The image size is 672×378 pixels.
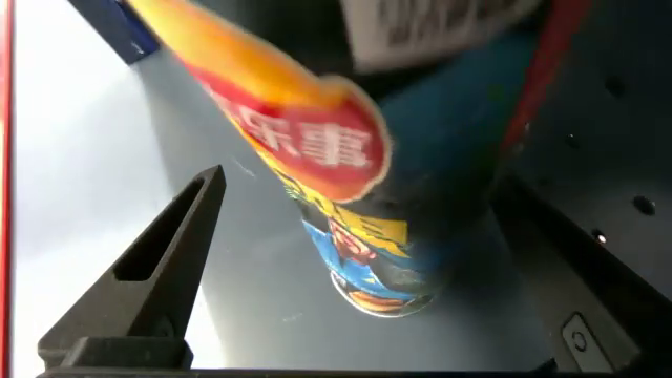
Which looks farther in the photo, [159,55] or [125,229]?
[159,55]

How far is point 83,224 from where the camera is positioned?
256mm

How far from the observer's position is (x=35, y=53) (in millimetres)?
363

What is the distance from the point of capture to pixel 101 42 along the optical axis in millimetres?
357

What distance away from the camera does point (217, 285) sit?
22.2 centimetres

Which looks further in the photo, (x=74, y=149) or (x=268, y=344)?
(x=74, y=149)

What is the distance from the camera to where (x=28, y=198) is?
0.273 meters

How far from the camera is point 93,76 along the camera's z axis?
0.333 metres

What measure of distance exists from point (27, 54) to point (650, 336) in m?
0.515

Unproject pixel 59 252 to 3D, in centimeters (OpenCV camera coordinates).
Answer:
(-19.9, 4.8, 24.7)

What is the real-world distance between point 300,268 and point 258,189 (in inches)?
2.61

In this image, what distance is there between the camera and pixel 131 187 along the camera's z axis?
266mm

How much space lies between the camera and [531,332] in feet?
0.623

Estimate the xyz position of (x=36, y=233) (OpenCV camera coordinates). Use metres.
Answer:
(-0.224, 0.036, 0.257)

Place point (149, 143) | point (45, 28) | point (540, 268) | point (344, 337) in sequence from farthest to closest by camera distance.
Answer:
point (45, 28), point (149, 143), point (344, 337), point (540, 268)

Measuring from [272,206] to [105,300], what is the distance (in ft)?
0.561

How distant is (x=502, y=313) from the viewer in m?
0.196

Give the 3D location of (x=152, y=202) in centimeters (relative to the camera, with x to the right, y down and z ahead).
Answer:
(-13.6, 1.2, 25.7)

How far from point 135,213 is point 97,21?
0.165 meters

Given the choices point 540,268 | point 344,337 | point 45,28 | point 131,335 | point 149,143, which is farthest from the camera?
point 45,28

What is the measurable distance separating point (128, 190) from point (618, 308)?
29.2 centimetres

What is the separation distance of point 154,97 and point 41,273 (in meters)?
0.163
